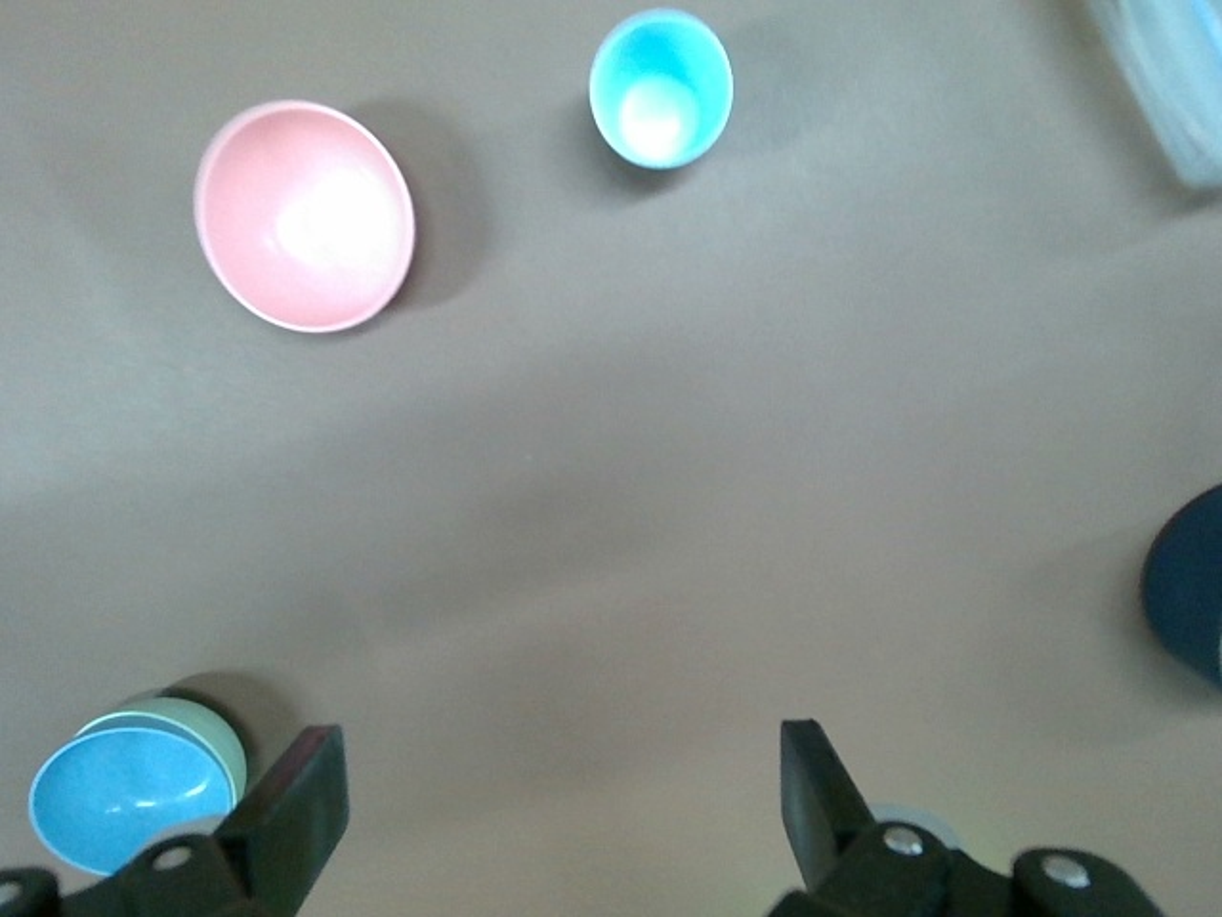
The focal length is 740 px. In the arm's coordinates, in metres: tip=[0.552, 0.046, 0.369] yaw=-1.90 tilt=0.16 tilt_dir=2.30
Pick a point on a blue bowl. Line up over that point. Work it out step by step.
Blue bowl: pixel (659, 75)
Where the gripper would land: (635, 413)
Gap right in the image ~ 0.016 m
Gap up in the image ~ 0.217 m
Image right, in the arm's axes = (cos(yaw), sin(yaw)) = (cos(-1.90), sin(-1.90)) = (-0.323, -0.946)
Image up, in the arm's axes = (-sin(yaw), cos(yaw)) = (0.946, -0.323)
Move = gap right * image right + gap up * image up = 0.016 * (-0.323, -0.946) + 0.217 * (0.946, -0.323) = (0.200, -0.085) m
Target = tip + move = (0.552, 0.046) + (0.200, -0.085) = (0.752, -0.039) m
Distance to move = sqrt(0.200**2 + (-0.085)**2) = 0.217 m
Lined up before moving (within 0.02 m)? 0.217 >= 0.02, so no
